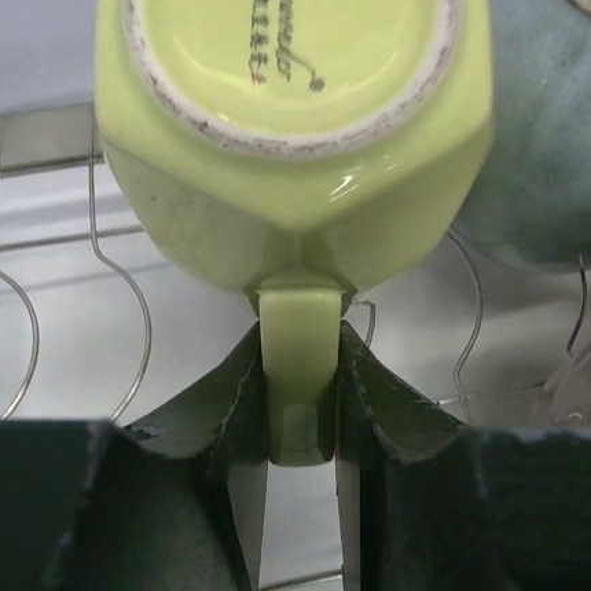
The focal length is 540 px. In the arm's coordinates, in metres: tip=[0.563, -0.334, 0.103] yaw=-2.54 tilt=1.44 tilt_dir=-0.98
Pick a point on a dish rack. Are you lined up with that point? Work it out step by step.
Dish rack: at (55, 315)
Spot straight below the gripper: (306, 331)
Gap right in the picture ≈ -0.108 m
Gap up in the picture ≈ 0.041 m
Picture right, in the arm's axes = (cos(yaw), sin(yaw)) = (cos(-2.54), sin(-2.54)) = (-0.824, -0.566)
Picture up, in the arm's axes = (-sin(yaw), cos(yaw)) = (0.566, -0.824)
Move = gap right × picture right + gap up × picture up = -0.108 × (-0.824, -0.566) + 0.041 × (0.566, -0.824) = (0.112, 0.027) m
Target = tip + move = (0.563, -0.334) + (0.112, 0.027) = (0.675, -0.307) m
Distance to move = √(0.112² + 0.027²) = 0.115 m
Lined up (within 0.02 m)? 0.115 ≥ 0.02, so no
